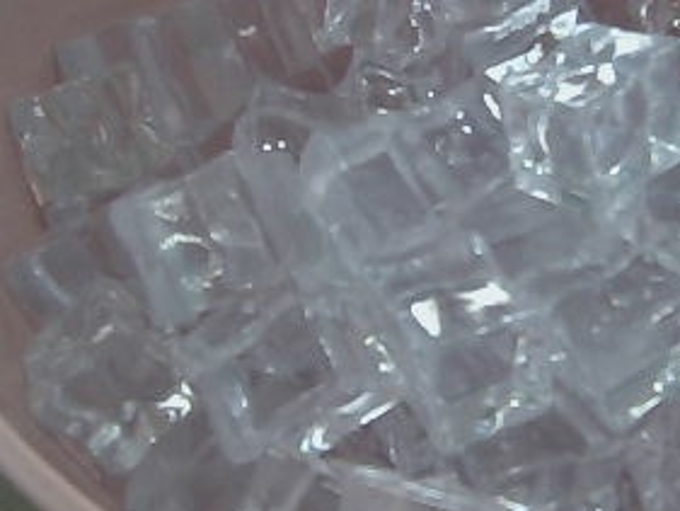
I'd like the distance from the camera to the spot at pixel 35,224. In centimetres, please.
18.8 centimetres

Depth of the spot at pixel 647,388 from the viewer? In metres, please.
0.164 metres

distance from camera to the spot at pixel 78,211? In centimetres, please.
19.0 centimetres

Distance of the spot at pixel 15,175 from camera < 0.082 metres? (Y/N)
N

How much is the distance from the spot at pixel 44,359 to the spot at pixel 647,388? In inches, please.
3.4 inches

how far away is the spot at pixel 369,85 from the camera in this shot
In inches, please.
8.3 inches

